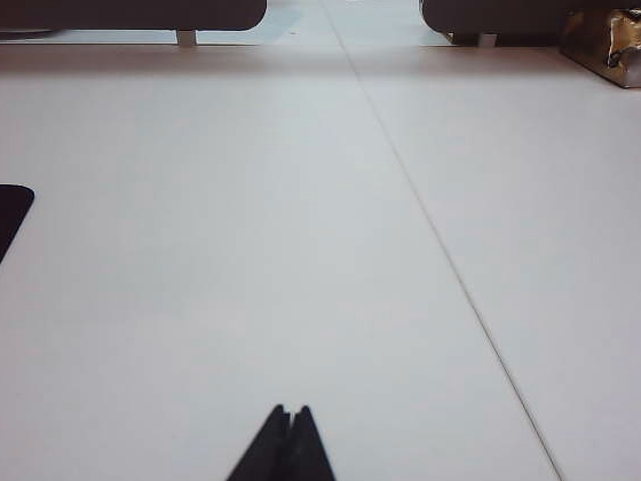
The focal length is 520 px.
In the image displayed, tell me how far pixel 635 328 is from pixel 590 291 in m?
0.03

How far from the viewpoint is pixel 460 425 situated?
9.52 inches

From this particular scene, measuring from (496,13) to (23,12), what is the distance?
58.6 centimetres

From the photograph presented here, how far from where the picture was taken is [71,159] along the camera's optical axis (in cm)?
42.7

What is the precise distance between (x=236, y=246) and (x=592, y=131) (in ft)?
1.26

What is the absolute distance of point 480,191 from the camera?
40.9cm

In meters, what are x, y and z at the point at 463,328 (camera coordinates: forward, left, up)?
(0.291, -0.080, -0.049)

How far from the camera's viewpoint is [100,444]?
9.09 inches

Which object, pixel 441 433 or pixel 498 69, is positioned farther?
pixel 498 69

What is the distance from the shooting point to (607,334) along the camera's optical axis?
0.29 m

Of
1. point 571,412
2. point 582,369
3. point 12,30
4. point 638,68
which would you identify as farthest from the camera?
point 12,30

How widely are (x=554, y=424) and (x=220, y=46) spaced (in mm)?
598

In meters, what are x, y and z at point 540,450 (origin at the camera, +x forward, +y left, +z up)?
(0.232, -0.098, -0.094)

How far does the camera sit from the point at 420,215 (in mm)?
379

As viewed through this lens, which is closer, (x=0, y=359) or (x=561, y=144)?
(x=0, y=359)

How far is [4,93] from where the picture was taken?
20.72 inches

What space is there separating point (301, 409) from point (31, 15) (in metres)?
0.60

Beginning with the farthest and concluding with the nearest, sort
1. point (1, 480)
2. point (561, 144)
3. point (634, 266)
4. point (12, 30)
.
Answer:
point (12, 30) > point (561, 144) > point (634, 266) > point (1, 480)

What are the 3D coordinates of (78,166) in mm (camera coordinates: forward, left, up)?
(419, 190, 58)

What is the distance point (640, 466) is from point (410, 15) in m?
0.78

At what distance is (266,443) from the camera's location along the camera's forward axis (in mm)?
88

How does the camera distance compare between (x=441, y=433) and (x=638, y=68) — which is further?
(x=638, y=68)

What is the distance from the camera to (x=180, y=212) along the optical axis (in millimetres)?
373
